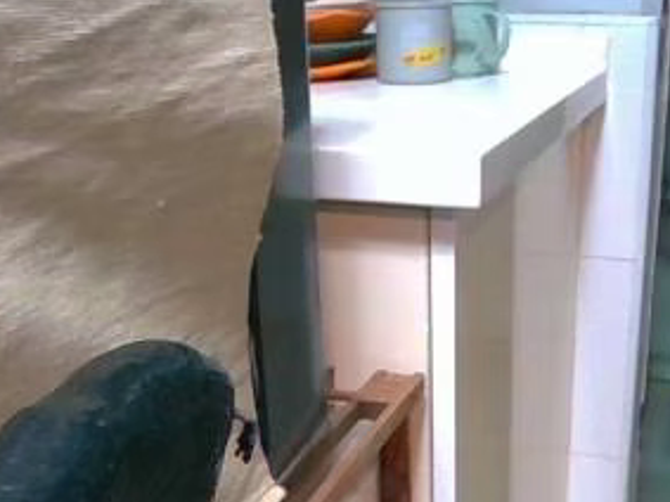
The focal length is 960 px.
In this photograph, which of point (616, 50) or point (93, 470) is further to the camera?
point (616, 50)

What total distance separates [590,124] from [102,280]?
2.576ft

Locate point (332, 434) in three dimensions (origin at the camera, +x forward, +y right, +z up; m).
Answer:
(0.603, -0.001, -0.115)

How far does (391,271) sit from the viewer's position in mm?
655

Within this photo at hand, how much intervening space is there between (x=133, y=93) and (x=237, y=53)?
62 mm

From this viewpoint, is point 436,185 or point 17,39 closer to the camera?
point 17,39

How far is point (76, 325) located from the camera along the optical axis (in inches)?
13.09

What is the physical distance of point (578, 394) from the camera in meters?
1.135

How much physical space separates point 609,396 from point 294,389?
71.0 centimetres

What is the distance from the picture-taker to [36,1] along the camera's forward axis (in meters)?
0.300

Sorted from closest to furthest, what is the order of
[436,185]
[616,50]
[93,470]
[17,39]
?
[93,470]
[17,39]
[436,185]
[616,50]

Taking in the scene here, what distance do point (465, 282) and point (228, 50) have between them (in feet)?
1.085

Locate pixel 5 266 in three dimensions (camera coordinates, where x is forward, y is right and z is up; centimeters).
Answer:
(30.2, -9.7, -0.5)

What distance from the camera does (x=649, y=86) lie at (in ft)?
3.377

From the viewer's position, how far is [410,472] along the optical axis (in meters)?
0.686

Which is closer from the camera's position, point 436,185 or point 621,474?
point 436,185

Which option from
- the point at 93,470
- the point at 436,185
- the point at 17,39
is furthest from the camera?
the point at 436,185

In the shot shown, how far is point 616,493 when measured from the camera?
1155 mm

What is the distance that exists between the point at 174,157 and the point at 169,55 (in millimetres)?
37

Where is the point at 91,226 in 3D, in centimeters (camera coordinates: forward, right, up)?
(33.6, -8.0, 0.8)

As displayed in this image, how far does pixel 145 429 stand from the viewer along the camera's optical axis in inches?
3.06

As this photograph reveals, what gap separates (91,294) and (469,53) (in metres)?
0.718

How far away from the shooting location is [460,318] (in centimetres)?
66.5
